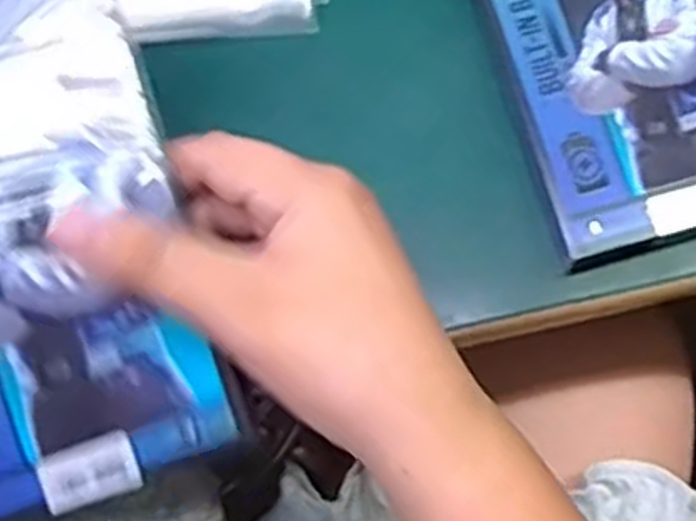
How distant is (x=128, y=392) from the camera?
0.317 meters

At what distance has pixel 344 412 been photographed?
0.294 meters

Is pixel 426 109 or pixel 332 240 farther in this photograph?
pixel 426 109

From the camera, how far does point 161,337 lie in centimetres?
31.8

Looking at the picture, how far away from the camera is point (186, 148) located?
1.086 ft

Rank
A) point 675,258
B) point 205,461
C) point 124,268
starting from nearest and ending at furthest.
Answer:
point 124,268 < point 675,258 < point 205,461

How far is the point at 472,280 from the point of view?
0.401m

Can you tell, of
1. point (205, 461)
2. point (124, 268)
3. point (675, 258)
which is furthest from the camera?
point (205, 461)

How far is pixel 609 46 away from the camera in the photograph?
38.9cm

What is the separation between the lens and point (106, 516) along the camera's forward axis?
529 mm

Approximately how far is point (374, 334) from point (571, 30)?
0.532ft

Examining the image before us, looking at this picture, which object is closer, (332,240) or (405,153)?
(332,240)

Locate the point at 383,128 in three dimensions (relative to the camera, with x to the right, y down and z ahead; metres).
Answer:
(0.014, -0.052, 0.412)

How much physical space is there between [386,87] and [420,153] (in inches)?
1.15

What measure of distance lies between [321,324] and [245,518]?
0.297 metres

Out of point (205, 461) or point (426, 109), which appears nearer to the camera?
point (426, 109)

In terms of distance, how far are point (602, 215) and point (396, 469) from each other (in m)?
0.132

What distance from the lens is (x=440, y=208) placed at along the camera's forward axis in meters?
0.406

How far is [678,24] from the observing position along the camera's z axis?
1.280 feet

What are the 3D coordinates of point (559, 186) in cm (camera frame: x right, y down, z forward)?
(7.7, -2.7, 37.7)

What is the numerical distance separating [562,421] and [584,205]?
0.472ft

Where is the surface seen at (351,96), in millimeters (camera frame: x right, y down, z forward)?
(2, -65, 414)

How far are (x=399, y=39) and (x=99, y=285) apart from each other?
0.161m
